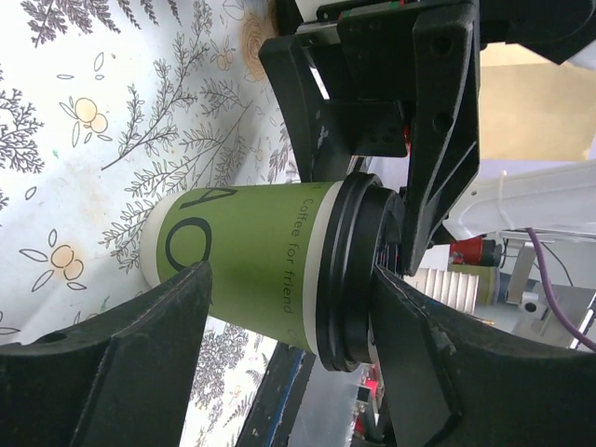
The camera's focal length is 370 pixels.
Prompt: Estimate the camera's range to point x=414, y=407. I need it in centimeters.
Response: Around 8.8 cm.

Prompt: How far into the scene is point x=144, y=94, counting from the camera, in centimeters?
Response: Around 17.7 cm.

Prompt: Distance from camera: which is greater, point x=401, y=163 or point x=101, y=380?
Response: Point x=401, y=163.

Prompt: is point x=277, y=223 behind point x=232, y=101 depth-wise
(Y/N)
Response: N.

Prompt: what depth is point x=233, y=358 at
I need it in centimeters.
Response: Around 28.2 cm.

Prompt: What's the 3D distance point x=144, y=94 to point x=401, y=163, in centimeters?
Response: Around 73.6 cm.

